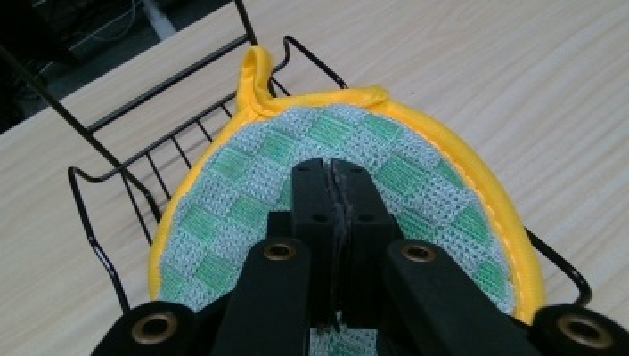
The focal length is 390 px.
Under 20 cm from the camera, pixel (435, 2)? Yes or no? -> no
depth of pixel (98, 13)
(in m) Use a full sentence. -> Pixel (98, 13) has a depth from the camera of 1.710 m.
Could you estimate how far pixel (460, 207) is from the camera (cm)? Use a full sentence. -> Looking through the camera, pixel (460, 207) is about 10.3 cm away.
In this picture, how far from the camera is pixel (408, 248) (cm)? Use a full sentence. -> Pixel (408, 248) is at a depth of 7.4 cm.
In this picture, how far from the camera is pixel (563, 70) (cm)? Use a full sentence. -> Pixel (563, 70) has a depth from the camera of 24.5 cm.
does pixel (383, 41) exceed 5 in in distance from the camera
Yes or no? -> yes
